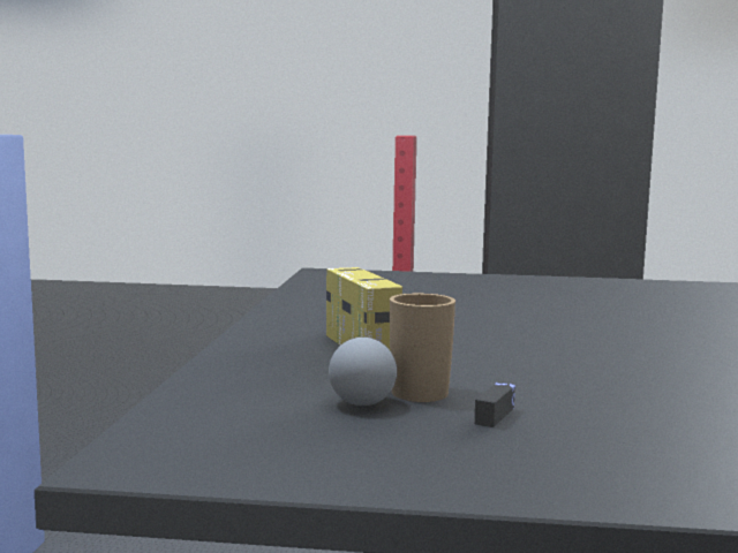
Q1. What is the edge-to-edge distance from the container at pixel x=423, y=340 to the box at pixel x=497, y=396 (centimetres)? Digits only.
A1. 4

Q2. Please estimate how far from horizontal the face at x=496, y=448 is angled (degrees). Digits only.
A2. 0

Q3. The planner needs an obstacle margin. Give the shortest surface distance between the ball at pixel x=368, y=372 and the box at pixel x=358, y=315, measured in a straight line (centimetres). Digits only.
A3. 9

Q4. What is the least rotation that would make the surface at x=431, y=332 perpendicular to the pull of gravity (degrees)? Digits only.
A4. 88

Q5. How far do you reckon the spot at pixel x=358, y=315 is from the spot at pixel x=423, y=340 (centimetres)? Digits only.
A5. 15

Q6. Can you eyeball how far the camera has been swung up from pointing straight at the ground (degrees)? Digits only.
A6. 80

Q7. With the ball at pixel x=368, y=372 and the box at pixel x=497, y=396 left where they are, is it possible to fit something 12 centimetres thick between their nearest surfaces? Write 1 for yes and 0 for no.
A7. 0

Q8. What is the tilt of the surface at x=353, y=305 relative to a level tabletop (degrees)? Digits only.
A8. 90

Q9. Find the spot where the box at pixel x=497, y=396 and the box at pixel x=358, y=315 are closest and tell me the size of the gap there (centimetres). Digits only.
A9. 16

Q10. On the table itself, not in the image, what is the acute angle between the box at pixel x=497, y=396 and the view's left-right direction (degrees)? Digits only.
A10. 63

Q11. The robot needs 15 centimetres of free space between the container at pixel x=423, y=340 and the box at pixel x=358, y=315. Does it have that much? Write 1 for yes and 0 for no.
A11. 0

